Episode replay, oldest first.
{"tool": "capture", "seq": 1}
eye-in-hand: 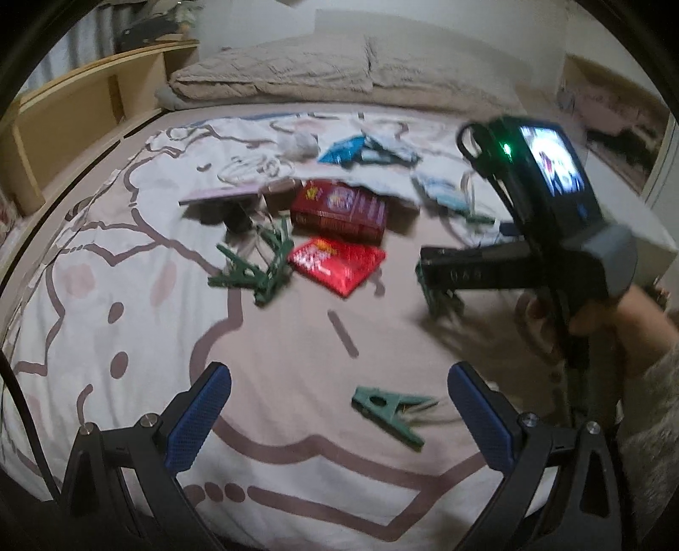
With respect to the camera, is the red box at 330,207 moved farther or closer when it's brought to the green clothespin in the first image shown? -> closer
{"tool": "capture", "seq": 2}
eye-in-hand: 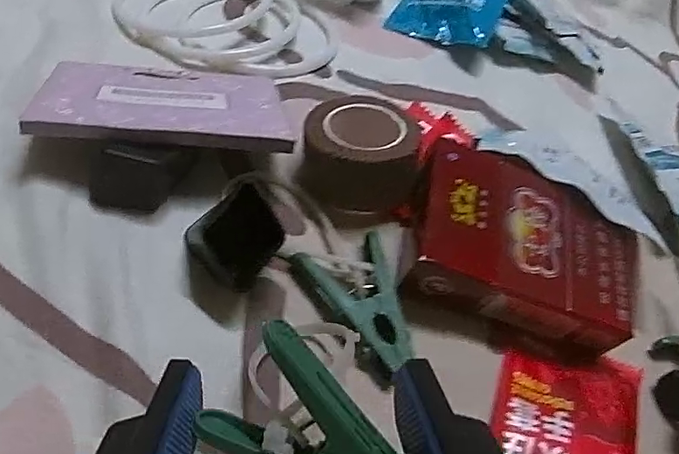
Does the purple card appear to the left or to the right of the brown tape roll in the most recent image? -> left
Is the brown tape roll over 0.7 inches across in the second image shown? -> yes
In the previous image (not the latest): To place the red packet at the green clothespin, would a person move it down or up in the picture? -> down
